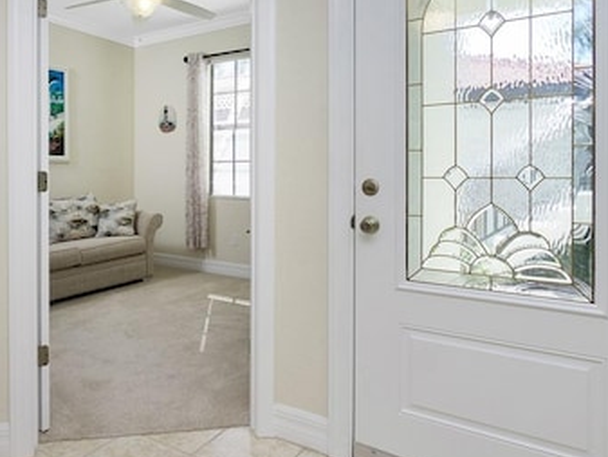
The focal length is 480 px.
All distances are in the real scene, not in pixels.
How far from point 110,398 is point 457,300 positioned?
1691 millimetres

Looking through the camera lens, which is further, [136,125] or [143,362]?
[136,125]

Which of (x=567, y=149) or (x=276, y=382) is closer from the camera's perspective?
(x=567, y=149)

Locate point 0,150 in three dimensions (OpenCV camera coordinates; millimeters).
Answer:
(-1178, -295, 1640)

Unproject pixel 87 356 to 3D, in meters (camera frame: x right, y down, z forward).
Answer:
(-1.35, 0.80, 2.86)

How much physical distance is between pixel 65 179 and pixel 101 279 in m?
1.47

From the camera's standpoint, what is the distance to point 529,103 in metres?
1.69

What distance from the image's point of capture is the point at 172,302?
13.7 ft

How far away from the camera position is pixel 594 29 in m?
1.59

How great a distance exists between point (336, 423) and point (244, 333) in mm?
1585

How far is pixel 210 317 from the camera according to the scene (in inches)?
151

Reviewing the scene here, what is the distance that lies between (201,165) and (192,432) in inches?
142

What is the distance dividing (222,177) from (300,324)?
11.7 ft

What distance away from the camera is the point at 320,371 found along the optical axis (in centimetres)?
206

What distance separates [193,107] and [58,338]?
9.94 ft

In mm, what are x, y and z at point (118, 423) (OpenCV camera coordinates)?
(-856, 885, 2152)

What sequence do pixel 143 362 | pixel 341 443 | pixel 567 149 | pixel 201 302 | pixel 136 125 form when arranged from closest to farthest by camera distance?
pixel 567 149, pixel 341 443, pixel 143 362, pixel 201 302, pixel 136 125

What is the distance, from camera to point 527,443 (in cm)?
180

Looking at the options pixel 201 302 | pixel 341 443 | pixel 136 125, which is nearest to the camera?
pixel 341 443

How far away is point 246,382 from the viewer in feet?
8.87

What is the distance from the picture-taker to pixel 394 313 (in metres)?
1.90

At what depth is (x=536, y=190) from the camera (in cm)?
172

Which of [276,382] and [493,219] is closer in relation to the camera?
[493,219]
